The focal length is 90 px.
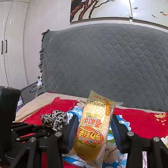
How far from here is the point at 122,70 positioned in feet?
1.770

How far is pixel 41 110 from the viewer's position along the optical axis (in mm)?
517

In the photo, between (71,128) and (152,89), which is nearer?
(71,128)

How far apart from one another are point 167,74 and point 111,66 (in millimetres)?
403

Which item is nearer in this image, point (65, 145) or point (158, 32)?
point (65, 145)

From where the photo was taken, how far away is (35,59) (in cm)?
120.7

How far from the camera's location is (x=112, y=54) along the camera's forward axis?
551 millimetres

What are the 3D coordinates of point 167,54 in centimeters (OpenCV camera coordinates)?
(54.2, -22.4, 37.9)

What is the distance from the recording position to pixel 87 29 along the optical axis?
60.3 centimetres

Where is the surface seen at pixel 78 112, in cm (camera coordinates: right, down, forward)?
(-3.1, 14.4, 43.6)

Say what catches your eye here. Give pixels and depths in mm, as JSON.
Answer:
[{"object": "yellow snack packet", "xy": [94, 130], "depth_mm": 93}]

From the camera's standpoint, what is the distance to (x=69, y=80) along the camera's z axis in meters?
0.710

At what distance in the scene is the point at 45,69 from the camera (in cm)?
80.1

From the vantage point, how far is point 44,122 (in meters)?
0.173

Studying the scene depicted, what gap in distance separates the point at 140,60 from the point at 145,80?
13.7 cm

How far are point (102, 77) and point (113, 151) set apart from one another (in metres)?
0.469

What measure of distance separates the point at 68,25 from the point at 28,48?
2.698 ft

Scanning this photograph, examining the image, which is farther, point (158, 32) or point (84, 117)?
point (158, 32)
